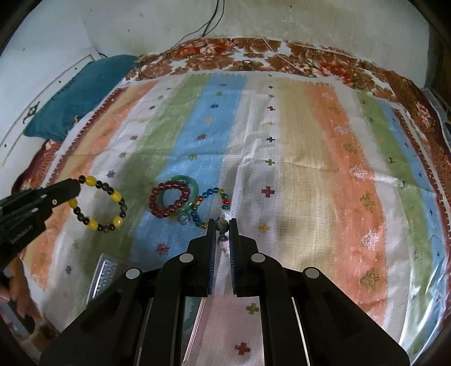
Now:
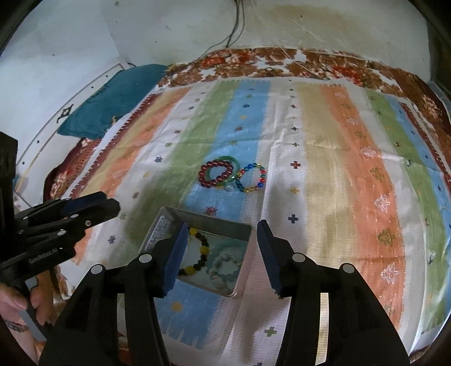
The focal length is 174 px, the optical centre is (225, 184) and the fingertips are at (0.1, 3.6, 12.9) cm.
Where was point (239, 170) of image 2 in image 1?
[196, 196]
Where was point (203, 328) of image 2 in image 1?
out of view
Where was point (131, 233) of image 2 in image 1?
[84, 266]
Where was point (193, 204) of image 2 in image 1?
[143, 238]
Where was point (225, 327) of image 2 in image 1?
out of view
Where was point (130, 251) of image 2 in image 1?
[85, 287]
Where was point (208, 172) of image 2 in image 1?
[161, 197]
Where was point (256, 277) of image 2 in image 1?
[213, 329]
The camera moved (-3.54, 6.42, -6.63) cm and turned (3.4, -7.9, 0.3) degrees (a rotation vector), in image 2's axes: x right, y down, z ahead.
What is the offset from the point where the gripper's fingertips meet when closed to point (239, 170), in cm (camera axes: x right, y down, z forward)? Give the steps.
Match in image 1: (196, 196)
Lens distortion: small
Corrected for the turn = (196, 196) rotated by (-3.4, 7.9, -0.3) degrees = (220, 206)
Parallax in y = 206 − 170 = 36 px
Pixels from centre = 206 − 184 = 22 px
Depth = (focal length × move down − pixels from centre × move ahead) / parallax = (174 × 6.42 − 22 × (-6.63)) / 36 = (1117.08 − (-145.86)) / 36 = 1262.94 / 36 = 35.1 cm
Right of the camera = (x − centre x) × depth / focal length = (239 − 225) × 35.1 / 174 = 2.8 cm
Down from the camera = (y − centre y) × depth / focal length = (170 − 184) × 35.1 / 174 = -2.8 cm
Offset = (right, down, depth) − fingertips = (2.8, -2.8, 35.1) − (0.1, 3.6, 12.9) = (2.7, -6.4, 22.2) cm
Would closing now pinch that exact spot? no
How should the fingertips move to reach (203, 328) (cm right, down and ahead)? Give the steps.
Match in image 1: out of view, so can't triangulate
Estimated depth ≈ 17.7 cm
Right of the camera ≈ -3.0 cm
Down from the camera ≈ 20.1 cm
Offset = (right, down, depth) − fingertips = (-3.0, 20.1, 17.7) − (0.1, 3.6, 12.9) = (-3.1, 16.5, 4.8) cm
Would closing now pinch that exact spot? no
